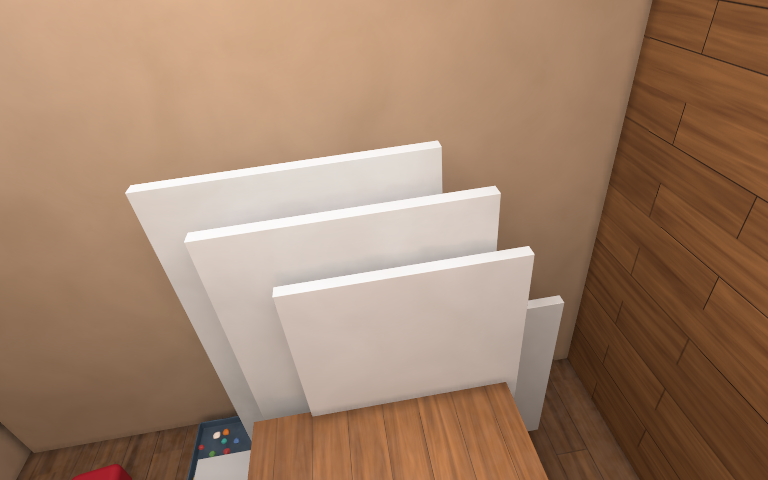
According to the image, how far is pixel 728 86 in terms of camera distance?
1.184 metres

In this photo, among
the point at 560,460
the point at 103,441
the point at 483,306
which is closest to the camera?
the point at 483,306

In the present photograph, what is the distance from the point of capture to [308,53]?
4.451ft

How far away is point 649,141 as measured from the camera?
1.523m

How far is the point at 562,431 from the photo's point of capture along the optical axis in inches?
83.63

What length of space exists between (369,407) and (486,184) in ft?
3.079

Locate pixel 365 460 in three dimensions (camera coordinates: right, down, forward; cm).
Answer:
(-5.7, 68.0, 135.2)

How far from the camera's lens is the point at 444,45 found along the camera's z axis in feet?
4.589

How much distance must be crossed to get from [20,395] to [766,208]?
2938 millimetres

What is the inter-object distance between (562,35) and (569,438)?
5.818 feet

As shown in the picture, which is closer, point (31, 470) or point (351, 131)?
point (351, 131)

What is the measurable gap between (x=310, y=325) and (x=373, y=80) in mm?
806

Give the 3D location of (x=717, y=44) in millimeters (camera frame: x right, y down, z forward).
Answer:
(912, -534, 1197)

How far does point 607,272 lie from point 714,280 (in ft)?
1.904

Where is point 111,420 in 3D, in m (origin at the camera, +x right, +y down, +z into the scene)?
(-1.386, 0.918, 2.228)

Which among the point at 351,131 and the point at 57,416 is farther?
the point at 57,416

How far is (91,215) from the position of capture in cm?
156.8

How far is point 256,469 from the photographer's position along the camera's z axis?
1.361m

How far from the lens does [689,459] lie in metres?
1.576

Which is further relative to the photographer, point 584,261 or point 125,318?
point 584,261

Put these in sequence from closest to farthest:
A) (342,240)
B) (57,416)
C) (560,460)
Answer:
1. (342,240)
2. (560,460)
3. (57,416)

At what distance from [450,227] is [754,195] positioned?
2.627 ft

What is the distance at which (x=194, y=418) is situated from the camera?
90.97 inches
